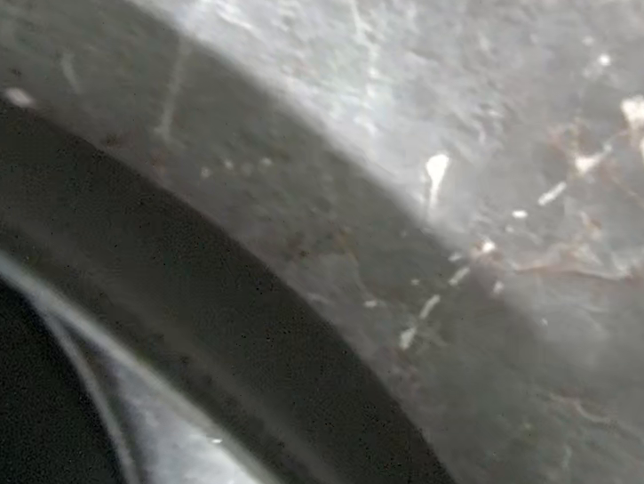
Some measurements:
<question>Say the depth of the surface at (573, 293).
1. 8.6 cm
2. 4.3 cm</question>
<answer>1.</answer>
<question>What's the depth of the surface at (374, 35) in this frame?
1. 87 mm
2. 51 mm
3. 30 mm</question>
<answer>1.</answer>
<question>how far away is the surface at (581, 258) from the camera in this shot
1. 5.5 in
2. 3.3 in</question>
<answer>2.</answer>
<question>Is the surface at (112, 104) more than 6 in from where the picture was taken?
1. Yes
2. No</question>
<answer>2.</answer>
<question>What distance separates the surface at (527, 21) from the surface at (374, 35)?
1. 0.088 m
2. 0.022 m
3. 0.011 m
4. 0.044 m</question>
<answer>2.</answer>
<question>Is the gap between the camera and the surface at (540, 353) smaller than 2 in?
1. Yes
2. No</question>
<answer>2.</answer>
